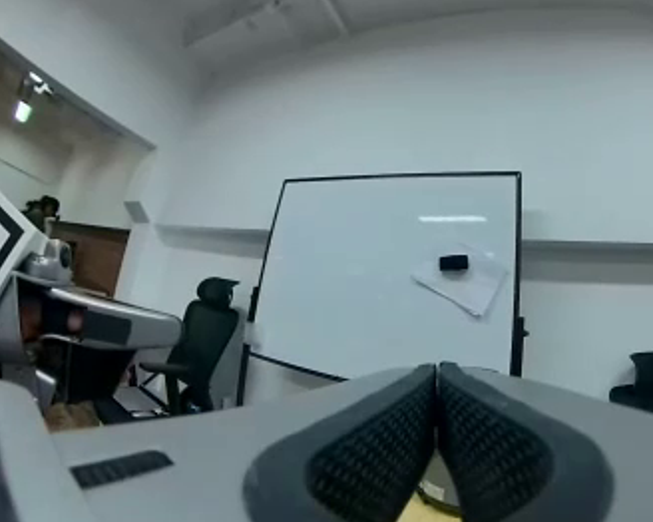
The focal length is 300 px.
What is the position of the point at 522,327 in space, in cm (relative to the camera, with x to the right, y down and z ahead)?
(63.3, 24.8, 85.8)

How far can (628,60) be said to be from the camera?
2.666 ft

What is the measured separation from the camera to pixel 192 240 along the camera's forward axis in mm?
2459

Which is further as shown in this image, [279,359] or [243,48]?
[243,48]

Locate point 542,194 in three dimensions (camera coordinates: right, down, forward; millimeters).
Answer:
(885, -270, 1009)

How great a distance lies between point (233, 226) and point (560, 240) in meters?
1.85

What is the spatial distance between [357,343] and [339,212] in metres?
0.57

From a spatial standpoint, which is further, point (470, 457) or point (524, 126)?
point (524, 126)

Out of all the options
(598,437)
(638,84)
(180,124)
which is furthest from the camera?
(180,124)

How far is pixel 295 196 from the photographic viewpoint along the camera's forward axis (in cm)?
154.3

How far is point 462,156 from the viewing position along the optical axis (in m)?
1.25

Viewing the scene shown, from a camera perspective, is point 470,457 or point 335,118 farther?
point 335,118

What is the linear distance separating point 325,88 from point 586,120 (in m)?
1.63

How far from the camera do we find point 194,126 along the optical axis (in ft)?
9.00

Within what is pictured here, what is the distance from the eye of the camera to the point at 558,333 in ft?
3.27

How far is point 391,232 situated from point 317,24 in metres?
1.85

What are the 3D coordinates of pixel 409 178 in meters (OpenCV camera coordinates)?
(0.337, -0.350, 1.213)

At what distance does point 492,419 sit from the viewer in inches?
3.04

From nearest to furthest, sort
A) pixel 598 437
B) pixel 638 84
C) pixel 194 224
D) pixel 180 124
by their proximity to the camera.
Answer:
pixel 598 437, pixel 638 84, pixel 194 224, pixel 180 124

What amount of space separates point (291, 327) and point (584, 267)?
1.32 metres

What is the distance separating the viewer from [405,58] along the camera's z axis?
1.60 metres

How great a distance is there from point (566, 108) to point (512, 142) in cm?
34.5

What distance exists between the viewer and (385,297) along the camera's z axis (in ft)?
3.82
